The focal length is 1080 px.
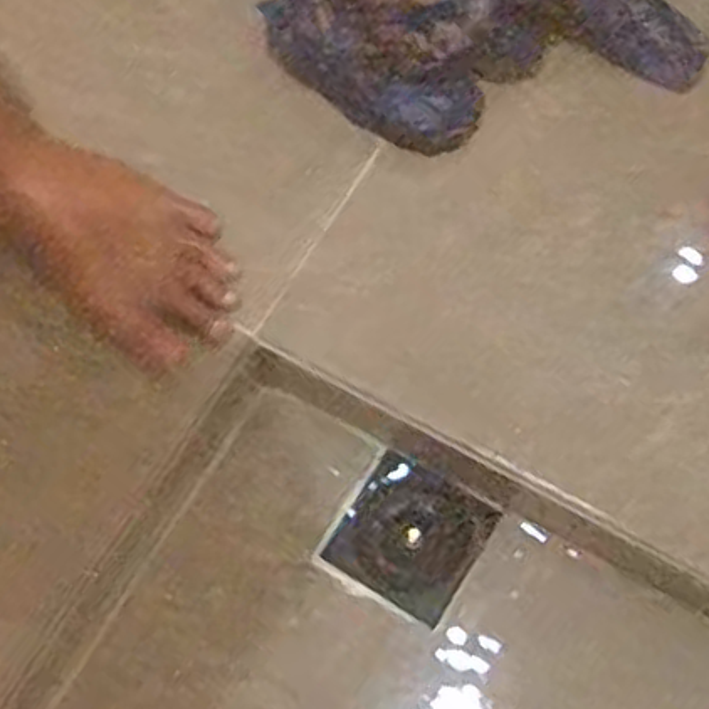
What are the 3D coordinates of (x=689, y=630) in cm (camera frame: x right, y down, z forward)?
(23.4, 19.3, 75.4)

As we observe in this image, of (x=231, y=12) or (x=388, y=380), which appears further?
(x=231, y=12)

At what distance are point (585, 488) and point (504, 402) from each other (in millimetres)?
82

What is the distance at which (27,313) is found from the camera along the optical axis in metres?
0.751

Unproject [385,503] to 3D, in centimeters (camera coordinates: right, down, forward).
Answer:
(2.3, 10.9, 79.6)

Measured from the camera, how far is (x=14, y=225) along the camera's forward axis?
748 millimetres

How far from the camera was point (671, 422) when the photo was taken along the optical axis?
0.737 meters

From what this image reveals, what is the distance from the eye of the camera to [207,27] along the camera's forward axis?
2.763 ft

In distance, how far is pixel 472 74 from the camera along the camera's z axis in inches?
30.61

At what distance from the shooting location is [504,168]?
2.645 feet

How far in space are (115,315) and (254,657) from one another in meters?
0.257

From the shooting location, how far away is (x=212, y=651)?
768mm

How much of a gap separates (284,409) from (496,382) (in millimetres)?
162

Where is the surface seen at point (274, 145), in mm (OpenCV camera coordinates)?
(-61, -159, 813)

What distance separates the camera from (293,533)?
791 mm

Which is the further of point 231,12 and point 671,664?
point 231,12

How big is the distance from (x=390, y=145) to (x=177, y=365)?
0.764 ft

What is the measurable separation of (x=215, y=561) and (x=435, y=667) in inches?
6.76

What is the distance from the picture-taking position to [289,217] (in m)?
0.798

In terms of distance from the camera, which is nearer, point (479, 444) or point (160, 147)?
point (479, 444)

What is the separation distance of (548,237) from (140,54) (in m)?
0.350
